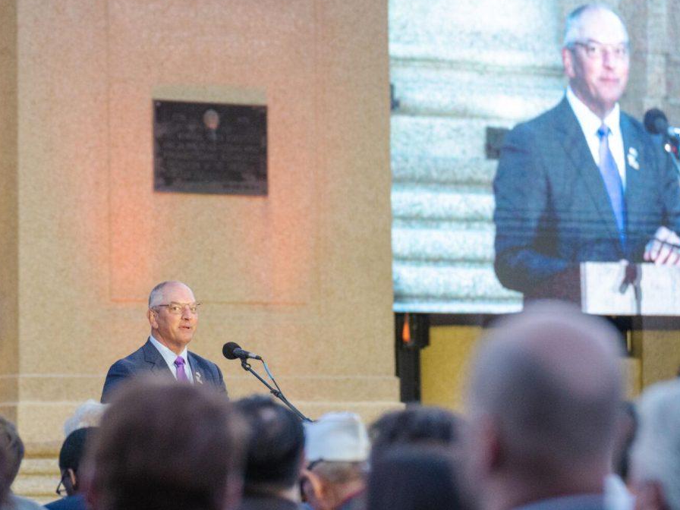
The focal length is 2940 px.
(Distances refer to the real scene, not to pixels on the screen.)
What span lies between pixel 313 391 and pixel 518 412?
587 inches

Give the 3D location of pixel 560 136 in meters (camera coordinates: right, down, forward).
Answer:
(1.46, -0.79, 19.42)

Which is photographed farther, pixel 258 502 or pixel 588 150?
pixel 588 150

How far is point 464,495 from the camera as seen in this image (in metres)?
4.53

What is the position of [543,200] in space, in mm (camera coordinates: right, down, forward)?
(1341, -357, 19334)

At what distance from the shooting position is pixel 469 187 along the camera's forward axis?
19.4 meters

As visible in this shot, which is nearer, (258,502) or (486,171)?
(258,502)

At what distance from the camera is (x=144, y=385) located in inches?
163

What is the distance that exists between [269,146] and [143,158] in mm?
929

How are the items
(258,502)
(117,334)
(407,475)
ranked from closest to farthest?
(407,475) < (258,502) < (117,334)

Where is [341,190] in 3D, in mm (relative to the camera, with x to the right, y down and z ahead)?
(7, -419, 18965)

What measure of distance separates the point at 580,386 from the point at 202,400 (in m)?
0.68

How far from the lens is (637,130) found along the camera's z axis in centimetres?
1973

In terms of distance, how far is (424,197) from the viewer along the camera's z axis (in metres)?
19.3

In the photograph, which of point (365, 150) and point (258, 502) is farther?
point (365, 150)

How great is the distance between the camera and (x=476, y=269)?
19.2 meters

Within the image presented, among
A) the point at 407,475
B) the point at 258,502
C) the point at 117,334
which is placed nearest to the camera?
the point at 407,475

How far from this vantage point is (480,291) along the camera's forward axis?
19229mm

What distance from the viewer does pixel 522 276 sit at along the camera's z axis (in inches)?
758

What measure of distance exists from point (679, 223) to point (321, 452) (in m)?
12.7

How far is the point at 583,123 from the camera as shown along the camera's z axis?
1948 cm

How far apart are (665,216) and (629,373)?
144 centimetres

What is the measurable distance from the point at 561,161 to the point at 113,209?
3.19 metres
